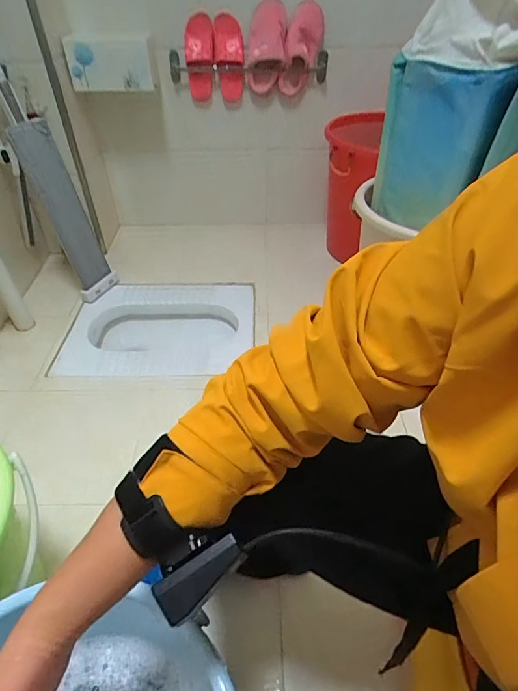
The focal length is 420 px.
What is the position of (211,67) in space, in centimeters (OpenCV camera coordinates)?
(-13.7, -80.6, 120.8)

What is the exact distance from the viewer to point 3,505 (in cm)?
50.5

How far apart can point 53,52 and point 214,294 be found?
73.5cm

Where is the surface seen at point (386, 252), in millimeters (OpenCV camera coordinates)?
(87, -64, 285)

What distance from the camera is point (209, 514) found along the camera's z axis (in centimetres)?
31.9

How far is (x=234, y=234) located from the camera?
149.2 centimetres

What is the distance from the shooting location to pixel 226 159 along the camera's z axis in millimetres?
1313

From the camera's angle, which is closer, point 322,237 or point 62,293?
point 62,293

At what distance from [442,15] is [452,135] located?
0.655 feet

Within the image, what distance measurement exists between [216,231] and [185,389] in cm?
68.4

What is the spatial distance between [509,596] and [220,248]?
138.1 cm

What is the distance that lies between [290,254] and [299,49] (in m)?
0.62

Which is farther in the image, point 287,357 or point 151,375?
point 151,375

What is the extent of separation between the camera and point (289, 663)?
61.8 cm

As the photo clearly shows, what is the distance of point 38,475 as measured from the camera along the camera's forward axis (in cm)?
86.8

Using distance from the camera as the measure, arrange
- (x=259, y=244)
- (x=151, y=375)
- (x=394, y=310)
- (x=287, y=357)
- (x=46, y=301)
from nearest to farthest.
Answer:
(x=394, y=310), (x=287, y=357), (x=151, y=375), (x=46, y=301), (x=259, y=244)

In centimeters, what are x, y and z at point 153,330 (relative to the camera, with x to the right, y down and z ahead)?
(-32.2, -4.5, 127.8)

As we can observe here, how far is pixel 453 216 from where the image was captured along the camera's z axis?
22.9cm

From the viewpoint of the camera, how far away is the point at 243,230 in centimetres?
151.4

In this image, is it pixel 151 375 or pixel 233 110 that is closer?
pixel 151 375

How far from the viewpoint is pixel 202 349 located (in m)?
1.22

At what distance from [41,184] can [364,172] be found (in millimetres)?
855

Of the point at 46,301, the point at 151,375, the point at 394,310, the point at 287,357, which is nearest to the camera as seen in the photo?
the point at 394,310
